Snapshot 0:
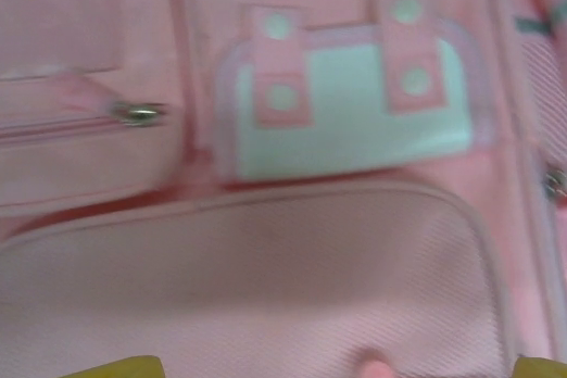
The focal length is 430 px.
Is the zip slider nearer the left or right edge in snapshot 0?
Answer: left
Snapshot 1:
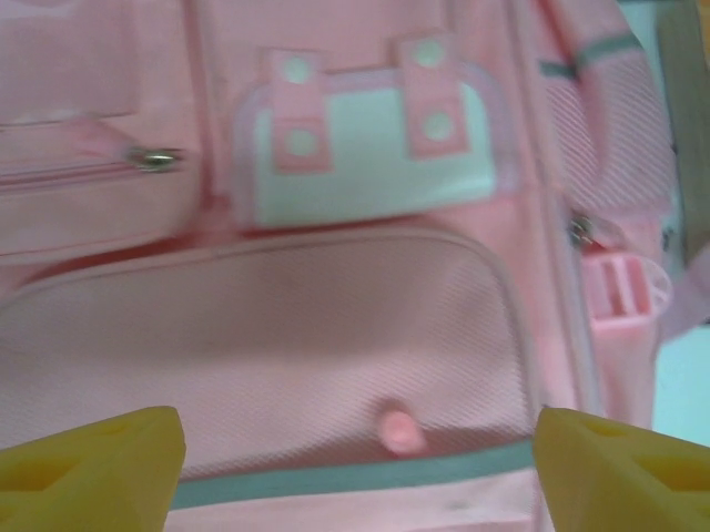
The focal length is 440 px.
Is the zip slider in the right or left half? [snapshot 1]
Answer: left
